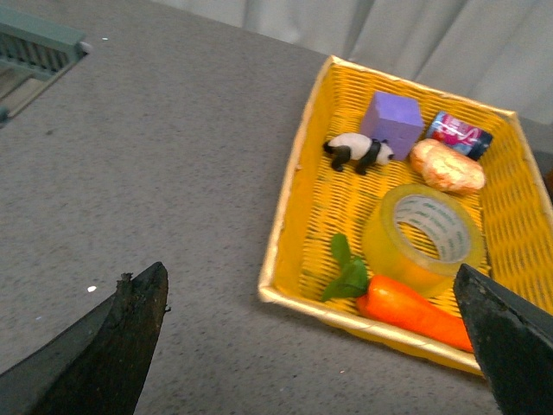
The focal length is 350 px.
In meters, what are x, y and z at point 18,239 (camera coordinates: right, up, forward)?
(-0.236, -0.025, 0.314)

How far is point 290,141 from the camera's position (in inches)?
18.08

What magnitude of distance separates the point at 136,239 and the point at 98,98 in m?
0.227

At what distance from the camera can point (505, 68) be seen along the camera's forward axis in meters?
0.574

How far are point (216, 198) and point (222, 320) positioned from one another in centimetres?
13.6

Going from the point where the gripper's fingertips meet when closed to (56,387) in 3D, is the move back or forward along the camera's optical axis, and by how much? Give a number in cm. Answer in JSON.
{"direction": "back", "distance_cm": 4.4}

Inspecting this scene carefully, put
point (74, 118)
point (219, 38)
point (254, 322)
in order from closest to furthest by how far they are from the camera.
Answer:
point (254, 322), point (74, 118), point (219, 38)

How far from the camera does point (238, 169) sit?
1.355 ft

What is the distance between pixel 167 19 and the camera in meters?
0.588

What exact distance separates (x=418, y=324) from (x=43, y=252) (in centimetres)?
34.4

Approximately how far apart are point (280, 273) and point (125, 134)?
27.2cm

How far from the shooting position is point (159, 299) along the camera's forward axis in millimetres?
92

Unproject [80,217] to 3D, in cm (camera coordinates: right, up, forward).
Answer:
(-19.3, -0.4, 33.8)

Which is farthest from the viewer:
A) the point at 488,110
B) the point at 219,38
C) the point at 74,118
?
the point at 219,38

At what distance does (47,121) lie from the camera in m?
0.405

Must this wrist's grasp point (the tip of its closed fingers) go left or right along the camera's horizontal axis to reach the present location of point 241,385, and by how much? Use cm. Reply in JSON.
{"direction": "left", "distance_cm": 3.8}

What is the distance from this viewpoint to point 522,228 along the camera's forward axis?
1.258ft

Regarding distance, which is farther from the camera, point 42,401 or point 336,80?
point 336,80

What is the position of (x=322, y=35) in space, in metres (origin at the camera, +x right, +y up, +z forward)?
(0.081, 0.307, 0.594)

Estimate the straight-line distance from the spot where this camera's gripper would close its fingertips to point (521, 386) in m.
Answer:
0.055

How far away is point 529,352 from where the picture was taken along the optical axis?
0.073 metres

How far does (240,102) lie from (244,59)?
11.5 cm

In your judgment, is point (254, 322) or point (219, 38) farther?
point (219, 38)

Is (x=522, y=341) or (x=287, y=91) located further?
(x=287, y=91)

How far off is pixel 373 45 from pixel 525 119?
1.022 feet

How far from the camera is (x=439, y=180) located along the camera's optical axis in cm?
41.7

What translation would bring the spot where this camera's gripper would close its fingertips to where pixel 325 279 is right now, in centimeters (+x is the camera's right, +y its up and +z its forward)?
(3.8, -4.7, 23.8)
